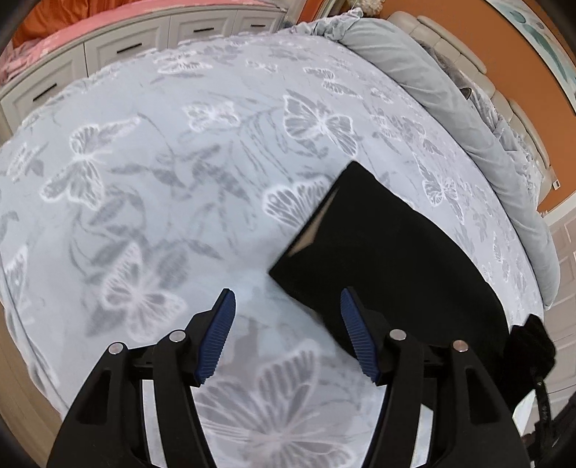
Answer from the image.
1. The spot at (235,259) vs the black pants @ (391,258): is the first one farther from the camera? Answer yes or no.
no
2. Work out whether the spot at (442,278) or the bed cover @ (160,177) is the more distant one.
spot at (442,278)
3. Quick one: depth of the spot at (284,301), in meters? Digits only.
0.177
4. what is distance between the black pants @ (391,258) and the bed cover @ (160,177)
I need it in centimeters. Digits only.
23.9
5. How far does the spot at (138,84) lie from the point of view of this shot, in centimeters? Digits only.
22.2
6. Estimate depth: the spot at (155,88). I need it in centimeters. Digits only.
22.7
